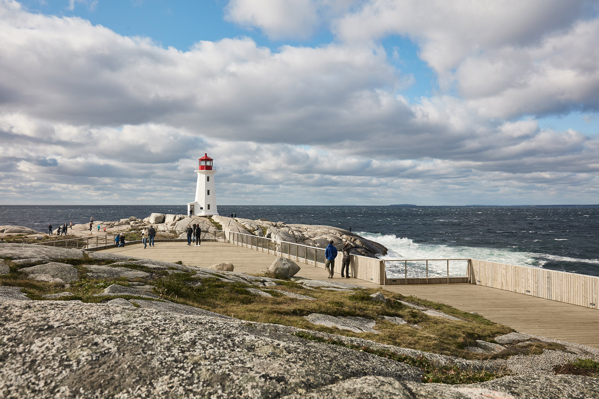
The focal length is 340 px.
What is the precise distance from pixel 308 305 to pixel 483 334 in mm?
4643

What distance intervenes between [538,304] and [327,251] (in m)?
9.22

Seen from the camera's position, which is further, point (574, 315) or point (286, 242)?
point (286, 242)

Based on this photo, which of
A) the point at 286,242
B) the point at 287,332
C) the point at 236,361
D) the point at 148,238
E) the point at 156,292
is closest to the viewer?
the point at 236,361

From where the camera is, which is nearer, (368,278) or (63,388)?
(63,388)

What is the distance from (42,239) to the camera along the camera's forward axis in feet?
98.0

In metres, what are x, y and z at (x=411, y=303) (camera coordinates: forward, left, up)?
(12.78, -4.14, -3.85)

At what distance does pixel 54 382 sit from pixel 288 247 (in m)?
21.0

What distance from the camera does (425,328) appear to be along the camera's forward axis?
9234 millimetres

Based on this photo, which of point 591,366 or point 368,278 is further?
point 368,278

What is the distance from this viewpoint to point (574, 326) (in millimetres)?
10727

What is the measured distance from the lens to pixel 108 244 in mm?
27500

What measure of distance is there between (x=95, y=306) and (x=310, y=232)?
141ft

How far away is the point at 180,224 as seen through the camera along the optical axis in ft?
142

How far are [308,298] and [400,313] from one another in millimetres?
2936

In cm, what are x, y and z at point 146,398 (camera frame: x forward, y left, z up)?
(292, 130, -169)

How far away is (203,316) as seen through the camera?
16.6 feet

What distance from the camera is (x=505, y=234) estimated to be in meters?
67.3

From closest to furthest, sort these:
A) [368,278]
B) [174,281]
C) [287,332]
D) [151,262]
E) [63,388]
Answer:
[63,388] < [287,332] < [174,281] < [151,262] < [368,278]

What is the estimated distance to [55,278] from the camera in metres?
8.80

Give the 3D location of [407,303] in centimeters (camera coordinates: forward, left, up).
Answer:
(1252, -392, -379)

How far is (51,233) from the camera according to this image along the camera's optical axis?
46781mm

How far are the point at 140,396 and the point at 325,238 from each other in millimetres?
41221
